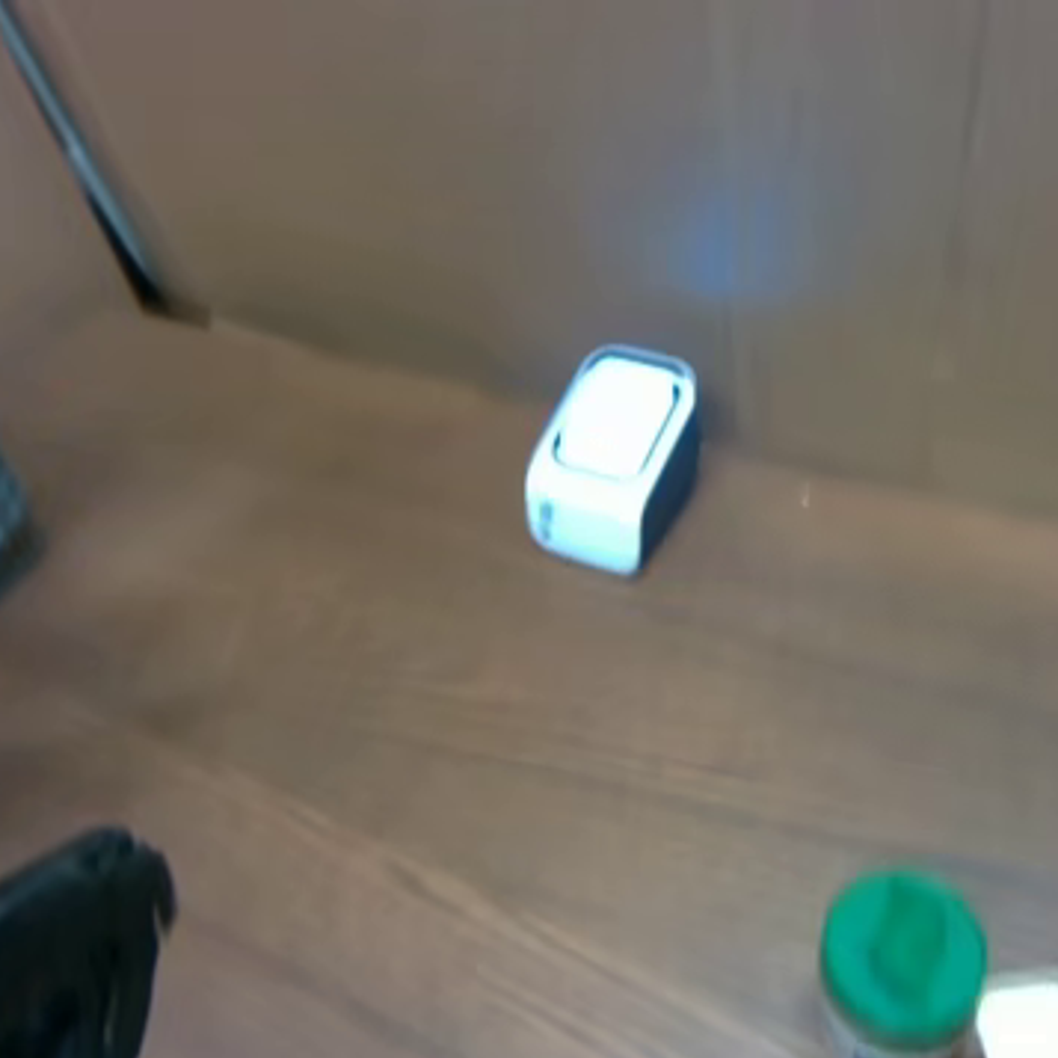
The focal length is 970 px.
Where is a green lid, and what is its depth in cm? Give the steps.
Position in the image: (908, 946)
Opposite edges: (822, 960), (985, 960)
Size in pixels = 985 - 822 = 163 px
Real size ~ 6.3 cm
Distance from the camera = focal length * real size / size in pixels = 970 * 6.3 / 163 = 37.5 cm
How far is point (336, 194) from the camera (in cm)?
77.8
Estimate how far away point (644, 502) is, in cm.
61.6
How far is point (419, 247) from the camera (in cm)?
77.4
